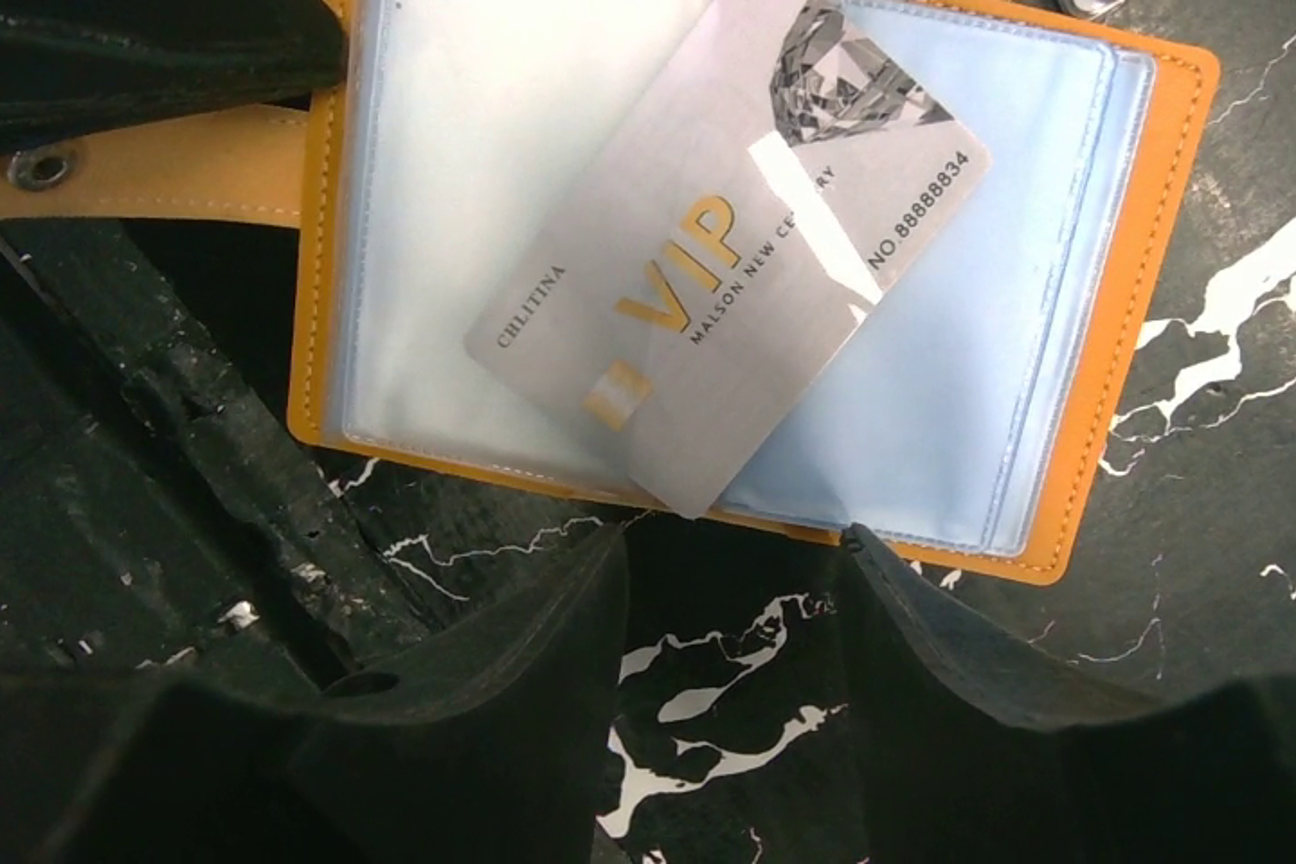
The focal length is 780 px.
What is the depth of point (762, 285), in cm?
13.7
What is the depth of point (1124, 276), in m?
0.144
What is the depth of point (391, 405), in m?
0.144
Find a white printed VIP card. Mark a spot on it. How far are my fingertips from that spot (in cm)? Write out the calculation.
Where the fingertips would meet: pixel (729, 540), depth: about 14.9 cm
White printed VIP card: pixel (783, 171), depth: about 13.3 cm
Ahead = object depth - fingertip depth = 13.3 - 14.9 = -1.6 cm
Right of the fingertips: about 0.9 cm
Down from the fingertips: about -6.5 cm
Total distance = sqrt(ahead^2 + right^2 + down^2) = sqrt((-1.6)^2 + 0.9^2 + (-6.5)^2) = 6.8 cm
